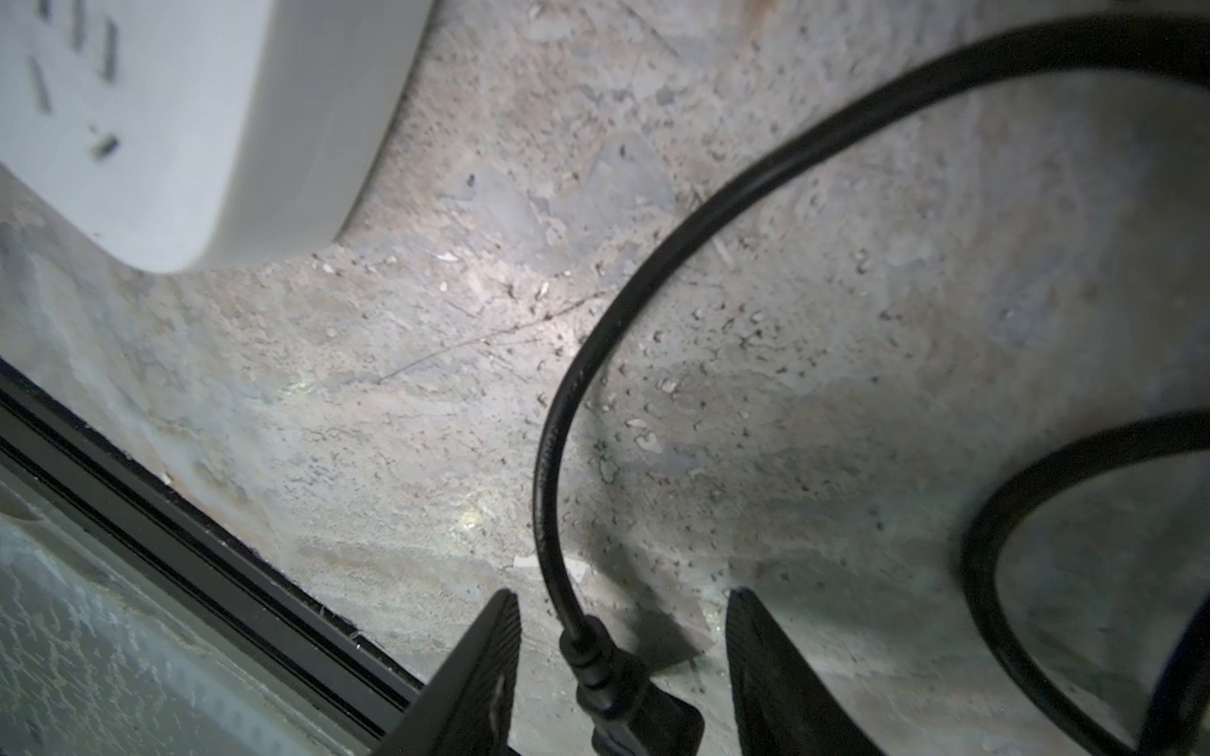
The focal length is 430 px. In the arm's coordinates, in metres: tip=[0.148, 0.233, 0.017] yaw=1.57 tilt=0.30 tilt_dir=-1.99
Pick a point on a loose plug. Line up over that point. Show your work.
Loose plug: at (628, 695)
Spot straight below the gripper: (632, 571)
Offset right in the picture ≈ 0.004 m
Offset up in the picture ≈ -0.015 m
Picture right, in the arm's axes = (cos(yaw), sin(yaw)) = (cos(1.57), sin(1.57)) = (0.001, 1.000)
Picture up, in the arm's axes = (-sin(yaw), cos(yaw)) = (-1.000, 0.001)
Move = offset right × picture right + offset up × picture up = 0.004 × (0.001, 1.000) + (-0.015) × (-1.000, 0.001) = (0.015, 0.004) m
Target = tip + move = (0.148, 0.233) + (0.015, 0.004) = (0.163, 0.237) m
Distance to move = √(0.015² + 0.004²) = 0.016 m
Lined up already (within 0.02 m)? 0.016 < 0.02, so yes
